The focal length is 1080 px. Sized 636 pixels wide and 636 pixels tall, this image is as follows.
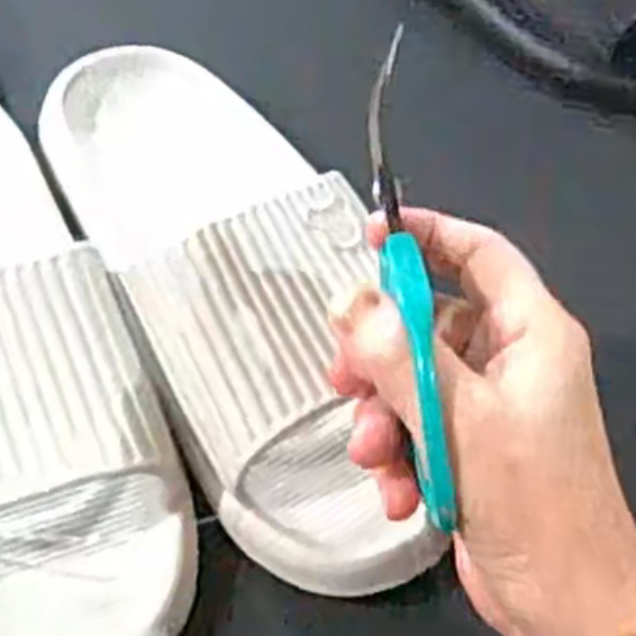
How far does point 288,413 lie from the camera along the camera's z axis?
370mm

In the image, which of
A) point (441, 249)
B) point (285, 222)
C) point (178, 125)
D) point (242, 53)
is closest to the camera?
point (441, 249)

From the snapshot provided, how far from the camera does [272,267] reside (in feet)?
1.27

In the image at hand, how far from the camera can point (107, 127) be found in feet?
1.55

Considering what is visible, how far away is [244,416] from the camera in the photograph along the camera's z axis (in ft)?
1.21

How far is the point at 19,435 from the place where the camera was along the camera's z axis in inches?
14.24

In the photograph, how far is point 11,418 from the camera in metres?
0.36

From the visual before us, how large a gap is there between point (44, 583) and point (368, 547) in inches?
4.05

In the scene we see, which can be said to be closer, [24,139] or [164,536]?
[164,536]

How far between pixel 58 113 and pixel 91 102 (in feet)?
0.05

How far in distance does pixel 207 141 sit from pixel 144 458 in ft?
0.54

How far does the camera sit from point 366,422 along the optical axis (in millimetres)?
341

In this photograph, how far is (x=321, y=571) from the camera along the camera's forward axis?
0.36 meters

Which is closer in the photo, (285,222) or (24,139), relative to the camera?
(285,222)

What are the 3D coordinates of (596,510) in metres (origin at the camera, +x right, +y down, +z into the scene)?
(0.077, 0.053, 0.304)

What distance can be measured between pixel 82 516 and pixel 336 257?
0.12 meters

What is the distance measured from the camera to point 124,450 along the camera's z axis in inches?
14.26

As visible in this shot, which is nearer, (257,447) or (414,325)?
(414,325)

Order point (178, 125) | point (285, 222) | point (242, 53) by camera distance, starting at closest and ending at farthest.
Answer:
point (285, 222)
point (178, 125)
point (242, 53)

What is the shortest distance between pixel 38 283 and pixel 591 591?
0.661ft

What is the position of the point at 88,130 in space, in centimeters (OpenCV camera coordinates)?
(-9.9, -8.1, 46.9)

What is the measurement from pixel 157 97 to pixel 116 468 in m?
0.19

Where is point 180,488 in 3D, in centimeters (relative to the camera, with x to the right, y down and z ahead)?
(-4.6, 5.6, 38.0)
